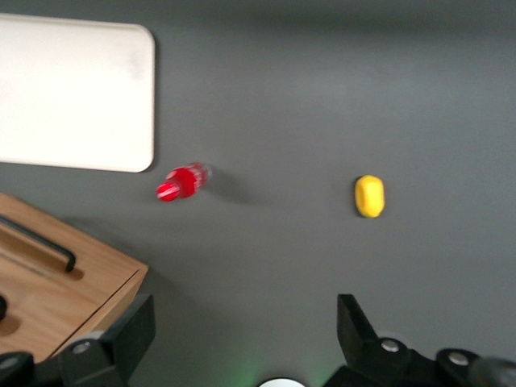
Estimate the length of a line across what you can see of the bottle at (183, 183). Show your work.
Actual span ≈ 4.8 cm
Edges: (179, 168), (188, 196)
Span in pixels = √((188 − 179)² + (196 − 168)²) = 29 px
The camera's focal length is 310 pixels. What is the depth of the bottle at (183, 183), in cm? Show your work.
Depth = focal length × actual span ÷ span in pixels = 310 × 4.8 ÷ 29 = 51.3 cm
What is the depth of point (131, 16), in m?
0.557
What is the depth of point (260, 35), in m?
0.560
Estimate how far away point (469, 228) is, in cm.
62.8
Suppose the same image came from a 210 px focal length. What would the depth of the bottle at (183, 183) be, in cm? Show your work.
Depth = focal length × actual span ÷ span in pixels = 210 × 4.8 ÷ 29 = 34.8 cm
